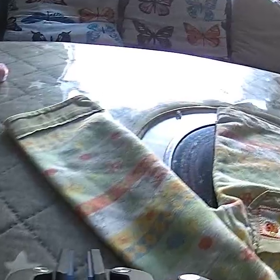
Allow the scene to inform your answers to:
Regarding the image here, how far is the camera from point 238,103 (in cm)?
42.8

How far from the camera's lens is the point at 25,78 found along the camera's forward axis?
15.58 inches

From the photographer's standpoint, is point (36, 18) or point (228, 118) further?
point (36, 18)

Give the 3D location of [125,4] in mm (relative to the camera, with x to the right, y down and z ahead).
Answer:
(-52, -750, 1633)

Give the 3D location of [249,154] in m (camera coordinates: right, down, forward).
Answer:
(0.120, 0.013, 0.328)

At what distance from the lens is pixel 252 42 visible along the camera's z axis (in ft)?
5.660

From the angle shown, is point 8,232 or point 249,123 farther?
point 249,123

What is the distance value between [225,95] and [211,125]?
0.097 meters

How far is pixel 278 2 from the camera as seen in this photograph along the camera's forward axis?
1668 millimetres

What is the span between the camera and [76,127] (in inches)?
12.18

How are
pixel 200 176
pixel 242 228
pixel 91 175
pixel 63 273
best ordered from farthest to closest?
pixel 200 176 > pixel 91 175 > pixel 242 228 > pixel 63 273

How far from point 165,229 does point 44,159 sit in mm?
123

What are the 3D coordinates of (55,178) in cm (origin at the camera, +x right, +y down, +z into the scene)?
(-6.8, 3.0, 24.6)

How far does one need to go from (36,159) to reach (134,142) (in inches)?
3.42

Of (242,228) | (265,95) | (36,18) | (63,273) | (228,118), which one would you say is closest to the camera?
(63,273)

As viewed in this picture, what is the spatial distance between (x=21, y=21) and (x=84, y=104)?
4.499 ft

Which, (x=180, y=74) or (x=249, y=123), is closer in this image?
(x=249, y=123)

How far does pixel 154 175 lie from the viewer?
24.5cm

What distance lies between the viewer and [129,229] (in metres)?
0.212

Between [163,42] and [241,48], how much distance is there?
1.573 ft

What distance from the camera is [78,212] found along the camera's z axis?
22.0 centimetres

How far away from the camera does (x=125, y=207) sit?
227 millimetres

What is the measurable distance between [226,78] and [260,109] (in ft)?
0.318
